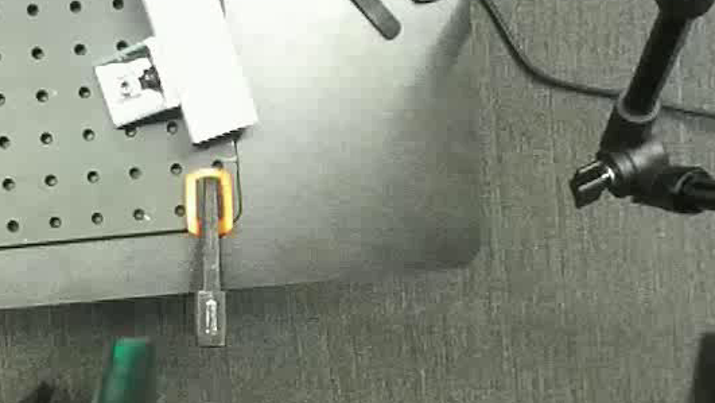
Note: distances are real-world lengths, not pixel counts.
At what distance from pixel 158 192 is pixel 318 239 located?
0.352ft

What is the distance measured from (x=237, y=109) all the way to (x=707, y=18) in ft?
3.76

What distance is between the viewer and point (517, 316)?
4.895 ft

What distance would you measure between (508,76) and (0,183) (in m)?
1.00

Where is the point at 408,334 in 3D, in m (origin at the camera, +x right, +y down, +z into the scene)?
(0.074, 0.197, 1.460)

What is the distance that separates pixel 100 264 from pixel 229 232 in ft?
0.28

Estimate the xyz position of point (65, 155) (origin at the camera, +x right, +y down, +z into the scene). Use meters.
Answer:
(-0.181, -0.029, 0.600)

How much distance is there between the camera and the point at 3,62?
1.940 feet

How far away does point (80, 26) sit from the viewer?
1.961 ft

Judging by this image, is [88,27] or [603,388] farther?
[603,388]

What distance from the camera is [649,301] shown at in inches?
60.20

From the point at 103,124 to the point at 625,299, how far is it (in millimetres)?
1092

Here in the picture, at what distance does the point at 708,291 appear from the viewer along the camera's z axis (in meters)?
1.55

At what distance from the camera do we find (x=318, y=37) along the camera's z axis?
632 millimetres

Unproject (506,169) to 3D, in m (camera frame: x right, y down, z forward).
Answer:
(0.215, -0.046, 1.485)

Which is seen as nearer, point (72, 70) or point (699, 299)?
point (72, 70)

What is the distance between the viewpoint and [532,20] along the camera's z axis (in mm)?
1497

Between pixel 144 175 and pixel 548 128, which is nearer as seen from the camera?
pixel 144 175

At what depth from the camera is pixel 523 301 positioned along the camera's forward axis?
4.898 feet

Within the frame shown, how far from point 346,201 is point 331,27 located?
0.360 feet

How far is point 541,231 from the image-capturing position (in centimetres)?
149.7
